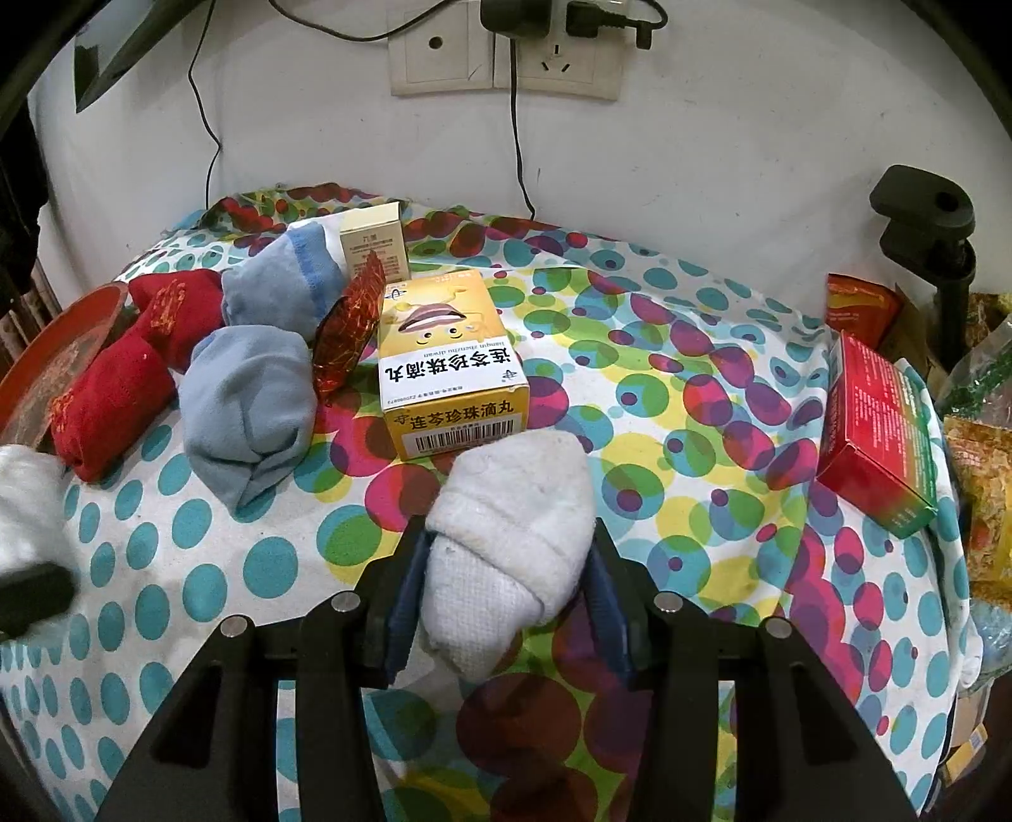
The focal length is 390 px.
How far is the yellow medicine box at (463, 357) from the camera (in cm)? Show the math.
True size: about 4.9 cm
Endpoints: (378, 377), (512, 346)
Apparent size = sqrt((512 - 378)^2 + (377 - 346)^2) = 138 px
Distance = focal length * true size / apparent size = 390 * 4.9 / 138 = 13.8 cm
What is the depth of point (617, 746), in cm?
8.0
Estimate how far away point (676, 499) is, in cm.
13.5
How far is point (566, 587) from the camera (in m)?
0.091
